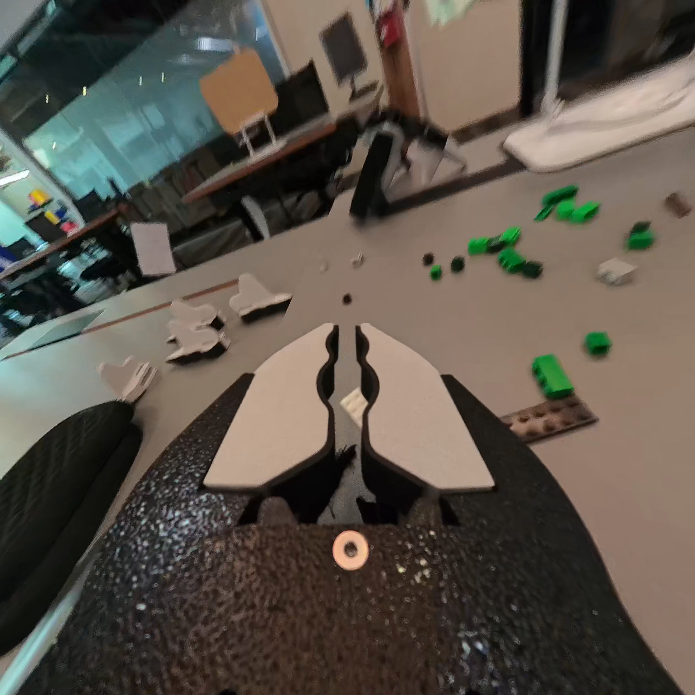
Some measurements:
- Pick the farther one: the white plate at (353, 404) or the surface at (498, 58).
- The surface at (498, 58)
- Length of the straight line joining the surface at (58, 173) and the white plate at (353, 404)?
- About 6.04 meters
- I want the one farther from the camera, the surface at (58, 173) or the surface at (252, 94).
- The surface at (58, 173)
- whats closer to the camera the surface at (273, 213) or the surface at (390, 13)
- The surface at (390, 13)
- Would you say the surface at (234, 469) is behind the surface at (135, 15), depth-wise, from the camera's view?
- No
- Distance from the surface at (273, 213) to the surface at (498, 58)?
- About 2.67 meters
